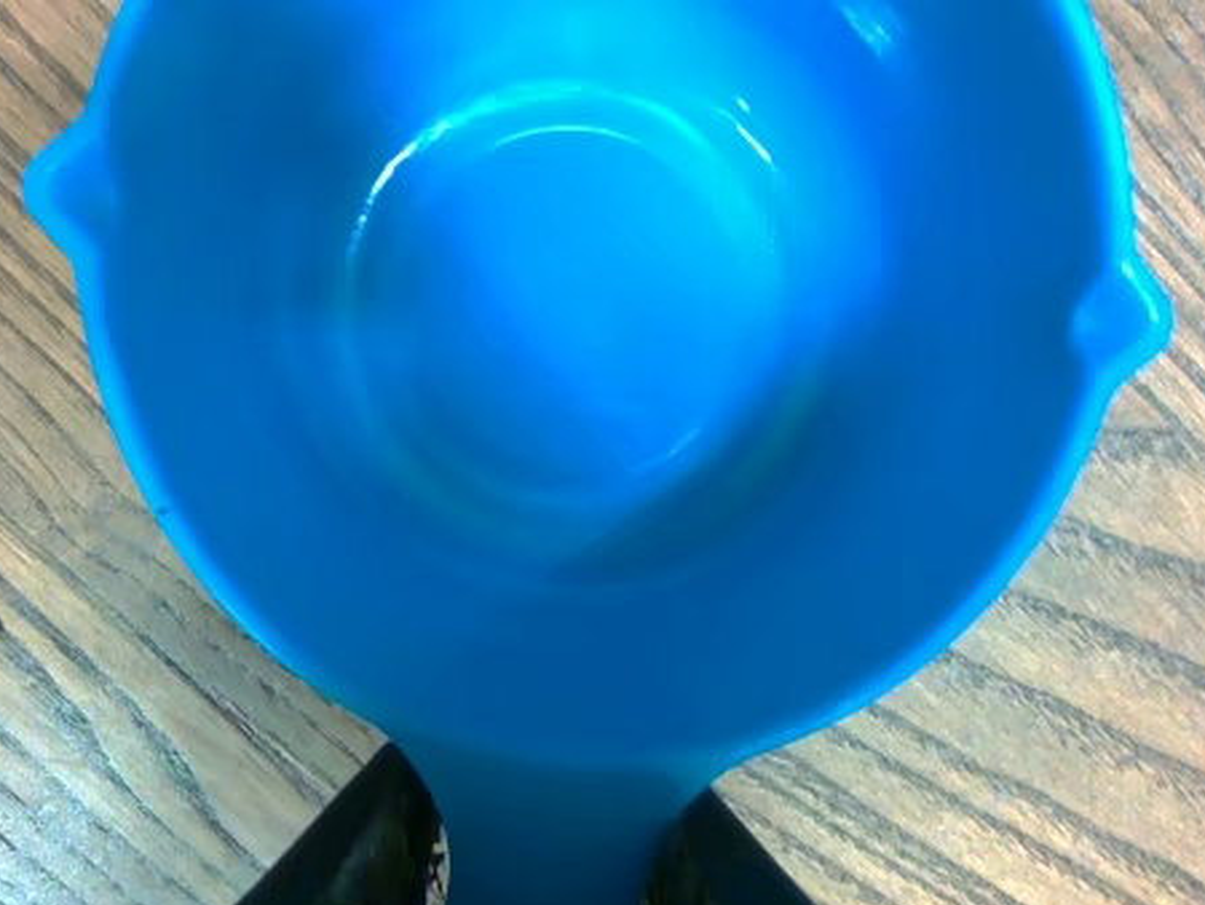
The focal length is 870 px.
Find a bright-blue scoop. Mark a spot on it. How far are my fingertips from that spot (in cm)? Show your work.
Where the fingertips would meet: pixel (532, 792), depth ≈ 9.5 cm
Bright-blue scoop: pixel (625, 303), depth ≈ 11.7 cm
Forward = object depth - fingertip depth = 11.7 - 9.5 = 2.2 cm
Right of the fingertips ≈ 1.2 cm
Down from the fingertips ≈ -5.8 cm
Straight-line distance = sqrt(forward^2 + right^2 + down^2) = sqrt(2.2^2 + 1.2^2 + (-5.8)^2) = 6.3 cm
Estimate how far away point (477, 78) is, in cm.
11.2
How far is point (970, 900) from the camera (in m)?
0.129
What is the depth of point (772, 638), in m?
0.089
